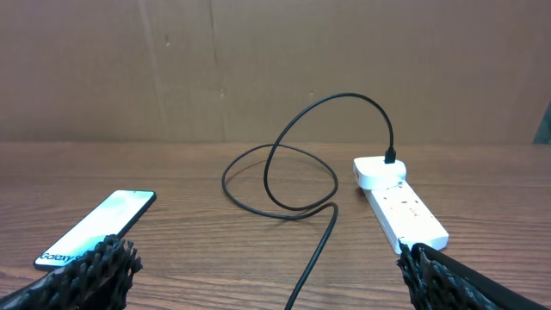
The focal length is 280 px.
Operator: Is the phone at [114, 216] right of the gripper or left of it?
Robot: left
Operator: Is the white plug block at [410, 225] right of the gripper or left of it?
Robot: right
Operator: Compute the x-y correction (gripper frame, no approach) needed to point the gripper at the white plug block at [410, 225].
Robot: 16.4 cm to the right / 14.6 cm down
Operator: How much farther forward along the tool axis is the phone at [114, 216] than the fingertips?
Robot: 25.0 cm
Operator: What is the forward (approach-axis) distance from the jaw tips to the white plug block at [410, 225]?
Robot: 19.9 cm
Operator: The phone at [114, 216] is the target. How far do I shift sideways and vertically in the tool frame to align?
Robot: 22.9 cm to the left / 17.5 cm down
